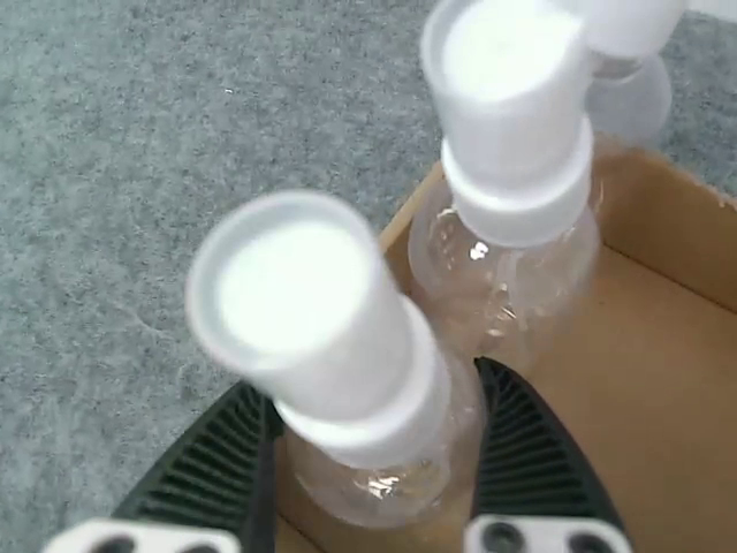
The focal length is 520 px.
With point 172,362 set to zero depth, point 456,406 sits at -14 cm.
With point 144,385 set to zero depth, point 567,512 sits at -16 cm.
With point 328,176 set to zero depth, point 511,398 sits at -17 cm.
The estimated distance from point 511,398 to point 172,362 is 18 cm.
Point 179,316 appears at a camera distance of 26 cm.
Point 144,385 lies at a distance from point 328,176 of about 14 cm.
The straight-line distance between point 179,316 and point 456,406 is 19 cm.
